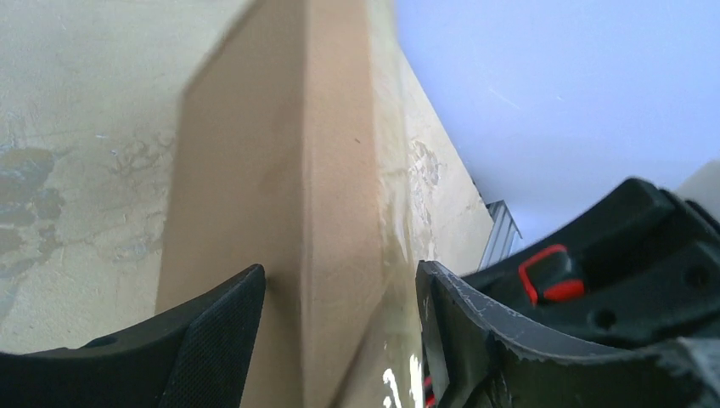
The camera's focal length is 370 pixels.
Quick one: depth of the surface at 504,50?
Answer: Maybe 22.4 inches.
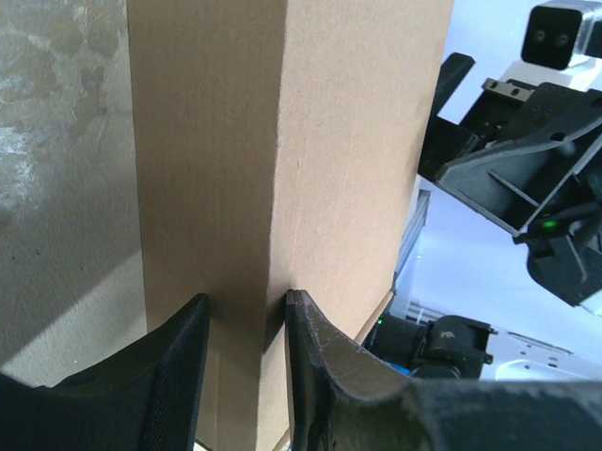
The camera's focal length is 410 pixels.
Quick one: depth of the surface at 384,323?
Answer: Maybe 21.5 inches.
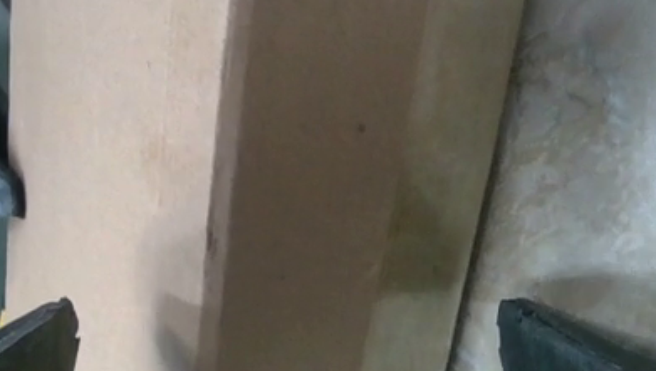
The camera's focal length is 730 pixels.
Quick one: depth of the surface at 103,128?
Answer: Maybe 7.2 inches.
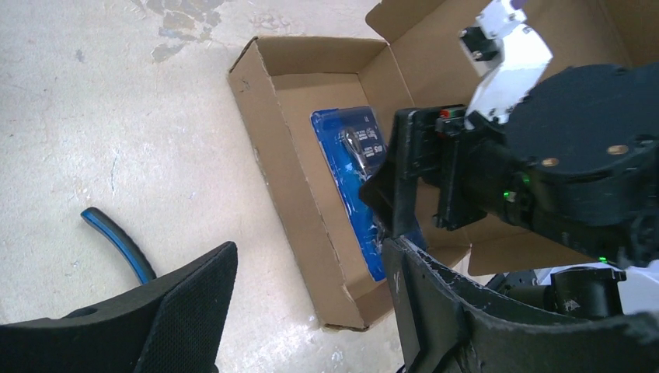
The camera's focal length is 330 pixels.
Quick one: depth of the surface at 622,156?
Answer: Maybe 4.8 inches.
